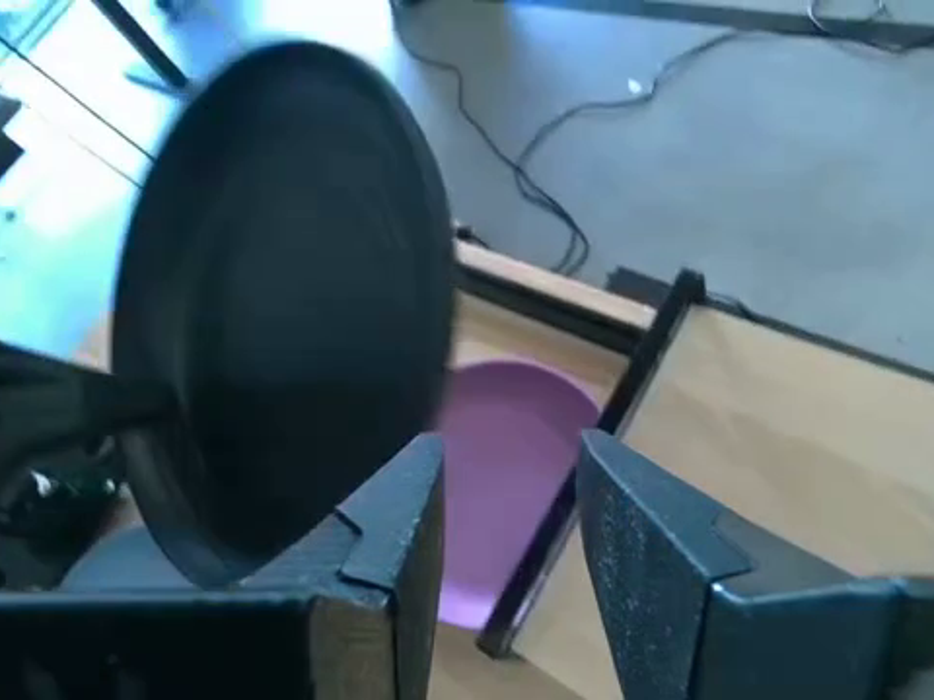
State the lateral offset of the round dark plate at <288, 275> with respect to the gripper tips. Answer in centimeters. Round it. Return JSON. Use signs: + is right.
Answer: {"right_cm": -8}
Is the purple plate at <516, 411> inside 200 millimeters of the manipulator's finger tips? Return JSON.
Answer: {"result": false}
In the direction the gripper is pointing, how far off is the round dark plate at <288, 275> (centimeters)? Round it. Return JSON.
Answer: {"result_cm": 15}
